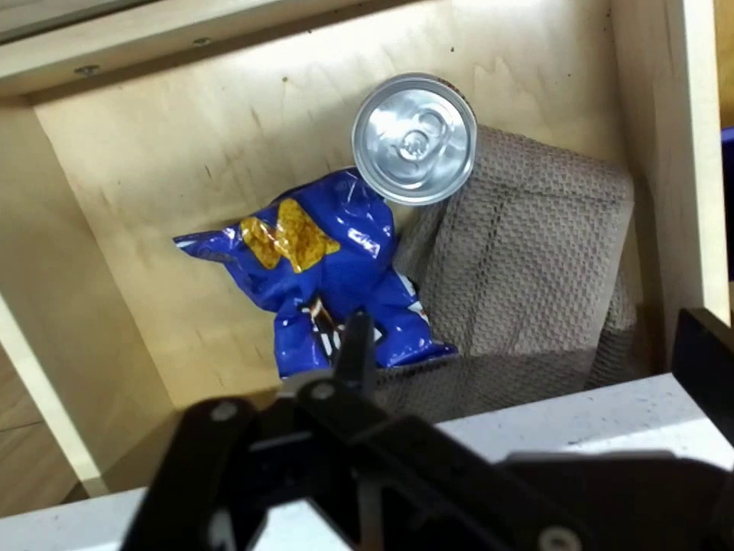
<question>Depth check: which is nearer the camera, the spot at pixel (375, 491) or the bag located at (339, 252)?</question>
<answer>The spot at pixel (375, 491)</answer>
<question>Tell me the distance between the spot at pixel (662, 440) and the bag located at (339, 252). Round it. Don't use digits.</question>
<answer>Eighteen centimetres</answer>
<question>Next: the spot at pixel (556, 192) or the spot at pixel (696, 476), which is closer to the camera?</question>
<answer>The spot at pixel (696, 476)</answer>
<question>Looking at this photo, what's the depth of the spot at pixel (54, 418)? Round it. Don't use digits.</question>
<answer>Thirty-four centimetres</answer>
